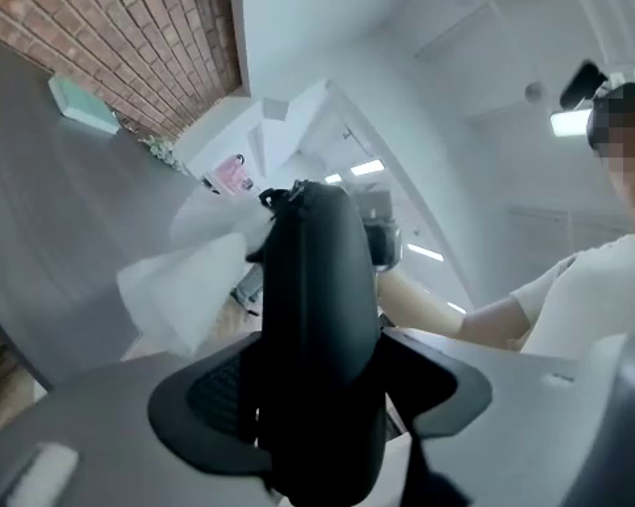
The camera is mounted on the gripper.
<question>How far away from the viewer does the case @ (317, 325) sit, in m?</question>
<answer>0.09</answer>
<question>How far away from the viewer does the spot at pixel (384, 76) sit, in m?</question>
<answer>1.40</answer>
<question>How far away from the viewer does the spot at pixel (501, 246) sit, in m?</question>
<answer>2.47</answer>
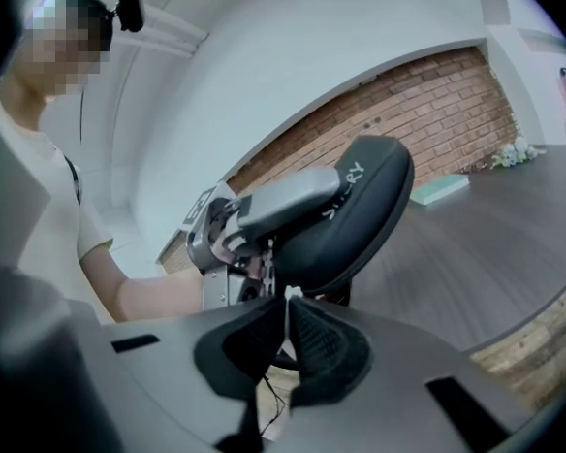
<question>How far away from the viewer does the spot at pixel (196, 135) sit, in m?</question>
<answer>0.99</answer>
<question>How far away from the viewer does the case @ (358, 212) sit, in m?</question>
<answer>0.10</answer>
<question>How far away from the viewer does the spot at pixel (272, 223) sit, in m?</question>
<answer>0.12</answer>
